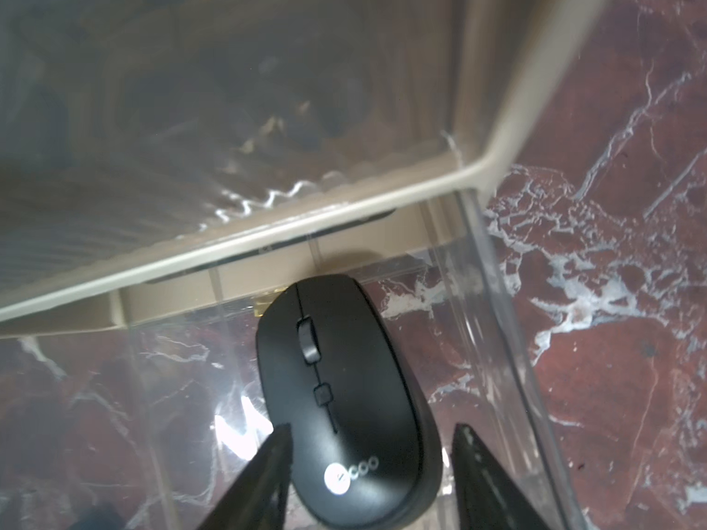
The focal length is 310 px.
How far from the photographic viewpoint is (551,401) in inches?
7.74

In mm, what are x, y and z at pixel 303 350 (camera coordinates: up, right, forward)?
(-31, -19, 122)

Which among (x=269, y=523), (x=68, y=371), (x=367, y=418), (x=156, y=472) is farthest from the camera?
(x=68, y=371)

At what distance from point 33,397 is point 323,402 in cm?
34.3

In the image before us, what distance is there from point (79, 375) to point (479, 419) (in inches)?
13.31

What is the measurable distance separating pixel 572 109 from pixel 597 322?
0.138 meters

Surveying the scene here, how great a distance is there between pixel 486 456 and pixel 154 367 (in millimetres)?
283

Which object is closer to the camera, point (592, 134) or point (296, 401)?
point (296, 401)

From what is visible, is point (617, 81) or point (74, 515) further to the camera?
point (74, 515)

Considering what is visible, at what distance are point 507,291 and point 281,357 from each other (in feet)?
0.523

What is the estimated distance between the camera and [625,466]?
0.601ft

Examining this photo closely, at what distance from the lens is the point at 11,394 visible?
1.009 feet

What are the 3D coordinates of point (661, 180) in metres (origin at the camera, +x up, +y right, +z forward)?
(0.052, 0.203, 0.194)

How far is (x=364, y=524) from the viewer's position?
0.106 meters

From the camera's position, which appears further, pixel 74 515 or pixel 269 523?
pixel 74 515

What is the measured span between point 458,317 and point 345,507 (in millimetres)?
140

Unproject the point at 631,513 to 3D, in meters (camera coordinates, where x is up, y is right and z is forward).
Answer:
(-0.139, 0.167, 0.180)

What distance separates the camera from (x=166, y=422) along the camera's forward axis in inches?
10.39

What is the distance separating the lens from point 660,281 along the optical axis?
189 millimetres

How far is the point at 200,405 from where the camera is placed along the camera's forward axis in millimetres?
258

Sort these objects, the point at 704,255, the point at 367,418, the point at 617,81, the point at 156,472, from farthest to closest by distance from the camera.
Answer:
the point at 156,472
the point at 617,81
the point at 704,255
the point at 367,418

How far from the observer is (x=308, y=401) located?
0.386 ft

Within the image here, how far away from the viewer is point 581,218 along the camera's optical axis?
20.4 cm
